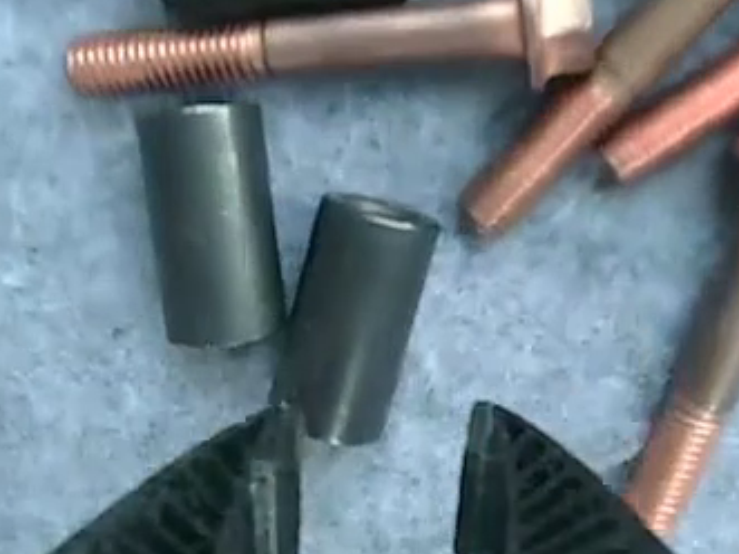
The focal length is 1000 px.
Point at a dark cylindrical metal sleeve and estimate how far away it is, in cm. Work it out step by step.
Location: (369, 244)
Edge pixels: (319, 439), (383, 202)
Apparent size = sqrt((383 - 319)^2 + (439 - 202)^2) = 245 px
True size ≈ 3.5 cm
Distance from the camera = focal length * true size / apparent size = 1000 * 3.5 / 245 = 14.3 cm
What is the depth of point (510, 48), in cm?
13.6
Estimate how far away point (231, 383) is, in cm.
15.8
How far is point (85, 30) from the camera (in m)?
0.15
